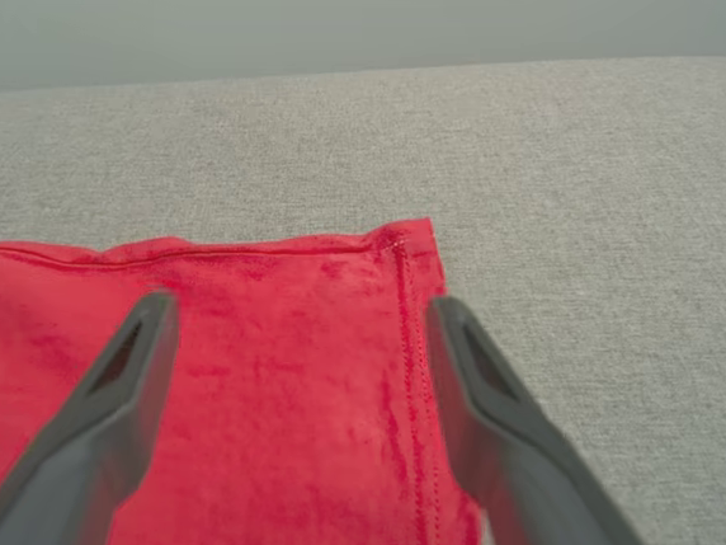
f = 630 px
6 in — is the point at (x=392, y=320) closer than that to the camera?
no
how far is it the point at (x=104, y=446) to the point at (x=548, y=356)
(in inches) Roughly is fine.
7 in
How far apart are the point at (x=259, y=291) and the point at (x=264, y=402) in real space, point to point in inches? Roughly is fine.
2 in
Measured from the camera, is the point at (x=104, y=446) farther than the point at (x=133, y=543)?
no
